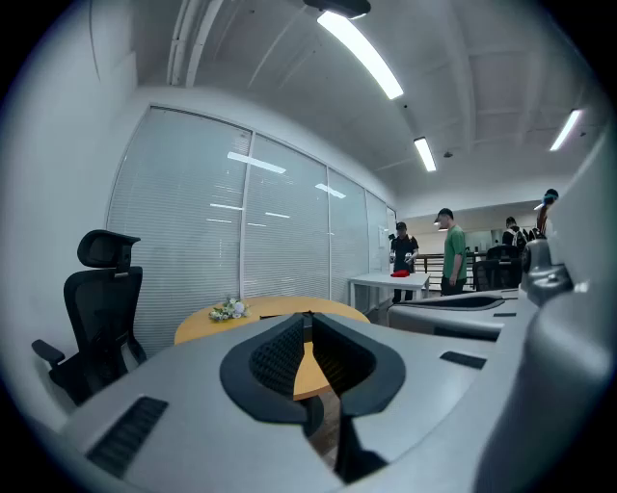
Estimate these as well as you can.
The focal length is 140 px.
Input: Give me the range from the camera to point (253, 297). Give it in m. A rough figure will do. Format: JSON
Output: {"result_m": 1.2}
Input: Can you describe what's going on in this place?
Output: This is a fisheye view of an office-like room with a glass partition, a rounded wooden table, a black office chair and long ceiling lights. A few people are standing in the background near a white table and a railing. Smooth grey equipment with a black-edged opening fills the foreground.
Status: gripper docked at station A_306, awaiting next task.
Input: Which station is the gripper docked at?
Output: Station A_306.
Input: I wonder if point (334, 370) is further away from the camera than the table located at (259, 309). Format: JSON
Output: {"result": false}
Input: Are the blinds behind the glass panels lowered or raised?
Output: The blinds are lowered, covering the glass panels.
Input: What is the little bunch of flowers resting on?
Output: The flowers are on the rounded yellowish wooden table.
